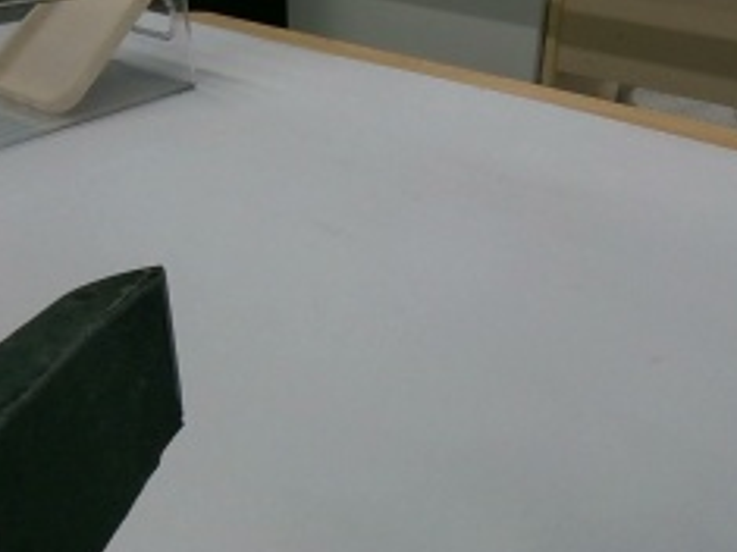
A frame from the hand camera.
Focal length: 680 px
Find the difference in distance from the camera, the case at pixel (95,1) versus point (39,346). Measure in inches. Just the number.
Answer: 13.3
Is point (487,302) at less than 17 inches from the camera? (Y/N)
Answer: Y
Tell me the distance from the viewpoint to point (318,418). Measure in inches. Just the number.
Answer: 8.4
